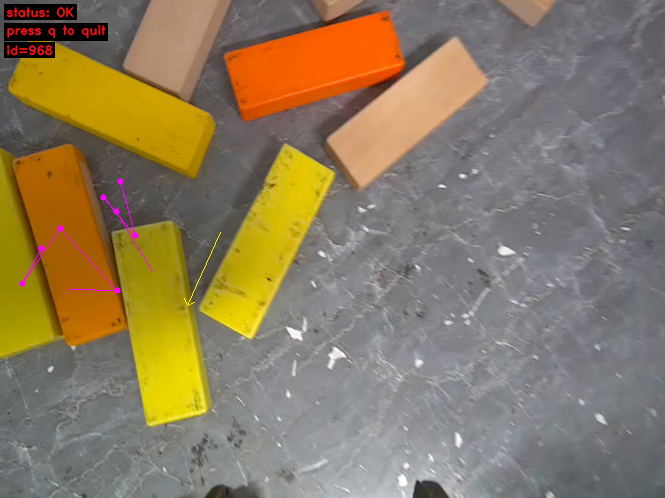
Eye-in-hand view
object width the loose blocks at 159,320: 3.2 cm
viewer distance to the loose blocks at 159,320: 18.8 cm
